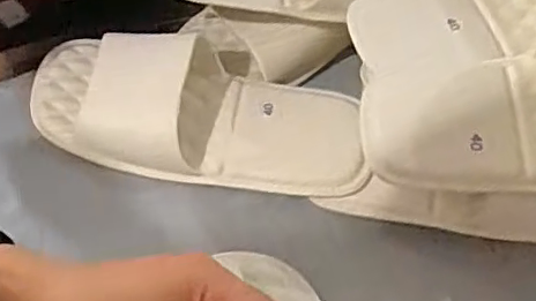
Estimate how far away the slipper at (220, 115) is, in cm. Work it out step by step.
Edges: (31, 88), (358, 128)
Real size parallel to the image plane ≈ 23.5 cm
Apparent size = √((358 − 31)² + (128 − 88)²) = 329 px
Focal length ≈ 660 px
Distance from the camera = focal length × real size / apparent size = 660 × 23.5 / 329 = 47.1 cm
